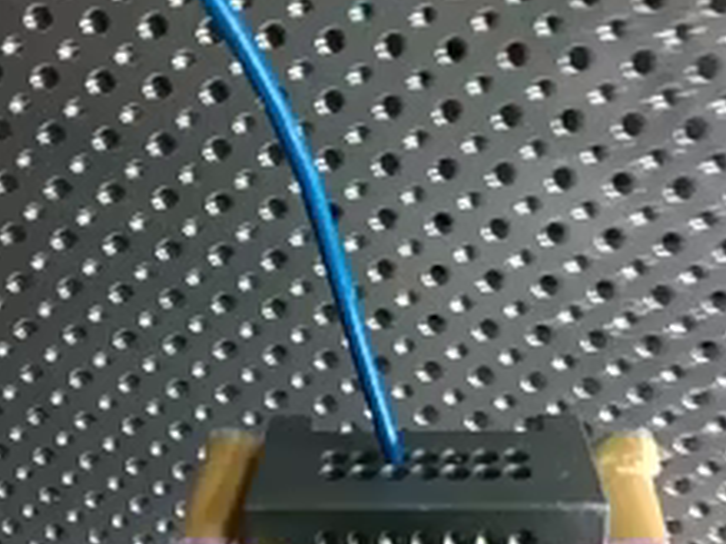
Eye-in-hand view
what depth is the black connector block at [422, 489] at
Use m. 0.113
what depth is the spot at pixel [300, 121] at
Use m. 0.346
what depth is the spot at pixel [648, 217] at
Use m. 0.340
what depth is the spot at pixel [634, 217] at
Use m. 0.341
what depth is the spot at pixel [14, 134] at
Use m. 0.366
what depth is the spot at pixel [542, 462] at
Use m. 0.116
